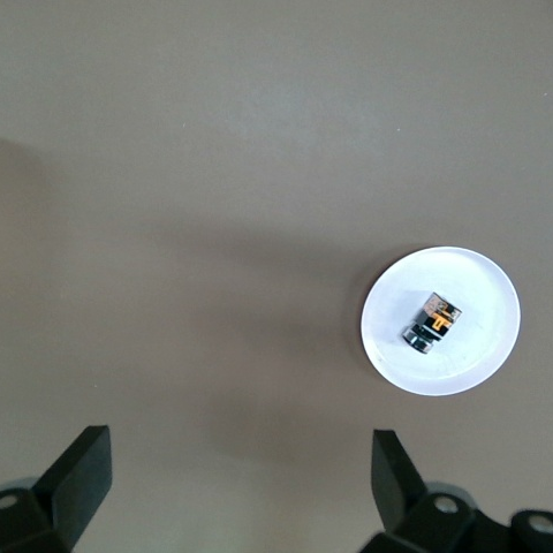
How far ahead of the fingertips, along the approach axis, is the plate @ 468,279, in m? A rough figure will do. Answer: Roughly 0.37 meters
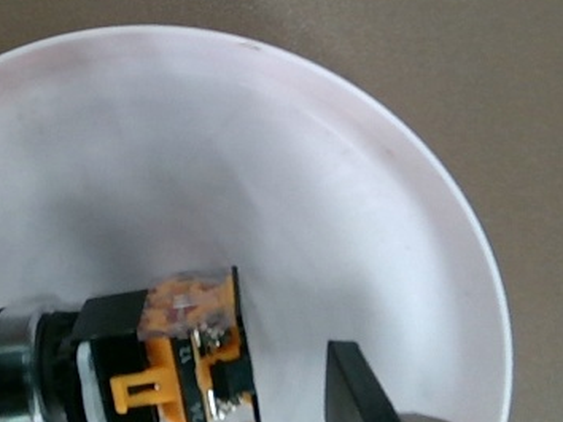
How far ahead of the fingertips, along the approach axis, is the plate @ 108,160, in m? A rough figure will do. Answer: Roughly 0.01 meters
